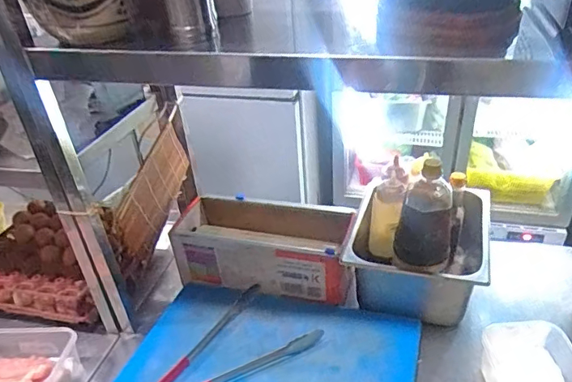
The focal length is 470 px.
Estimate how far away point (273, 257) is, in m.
0.935
